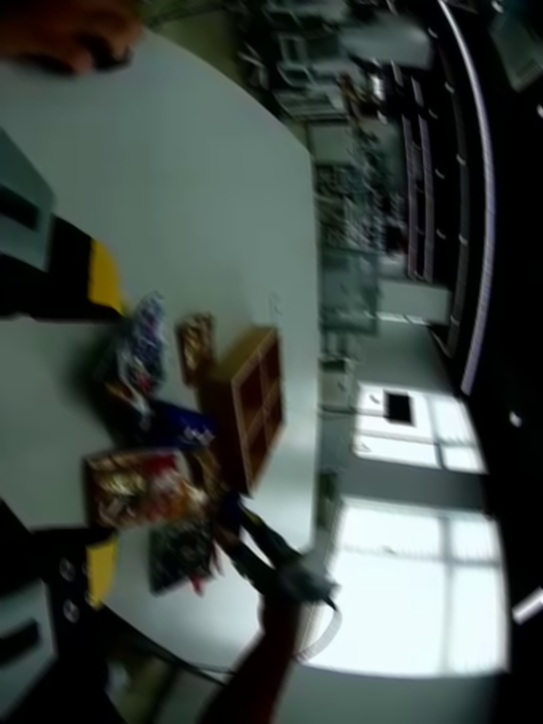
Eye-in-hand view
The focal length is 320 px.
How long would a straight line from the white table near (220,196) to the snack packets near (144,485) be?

36.9 centimeters

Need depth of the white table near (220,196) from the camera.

38.3 centimeters

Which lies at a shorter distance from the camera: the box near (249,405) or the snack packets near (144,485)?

the snack packets

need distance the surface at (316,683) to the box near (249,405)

228.6 centimeters

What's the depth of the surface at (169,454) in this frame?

28.8 centimeters

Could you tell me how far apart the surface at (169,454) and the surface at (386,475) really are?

331.7 centimeters

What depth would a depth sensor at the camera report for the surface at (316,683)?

126.9 centimeters

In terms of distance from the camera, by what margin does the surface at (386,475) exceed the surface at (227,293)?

265.9 centimeters

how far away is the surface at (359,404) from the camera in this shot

418.8 centimeters

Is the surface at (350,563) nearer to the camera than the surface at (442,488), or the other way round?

the surface at (350,563)

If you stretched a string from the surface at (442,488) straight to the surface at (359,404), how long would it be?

168.8 centimeters

